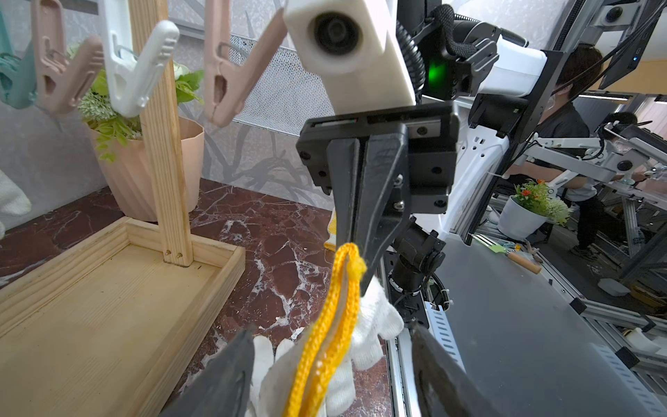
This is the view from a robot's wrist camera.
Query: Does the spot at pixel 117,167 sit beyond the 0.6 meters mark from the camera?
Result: No
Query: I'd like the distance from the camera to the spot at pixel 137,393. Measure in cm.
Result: 23.7 centimeters
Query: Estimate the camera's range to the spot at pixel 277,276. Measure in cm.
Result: 47.0 centimeters
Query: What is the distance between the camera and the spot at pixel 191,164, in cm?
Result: 50.1 centimeters
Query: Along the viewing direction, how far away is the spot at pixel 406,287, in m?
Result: 0.478 meters
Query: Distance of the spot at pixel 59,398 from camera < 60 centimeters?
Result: Yes
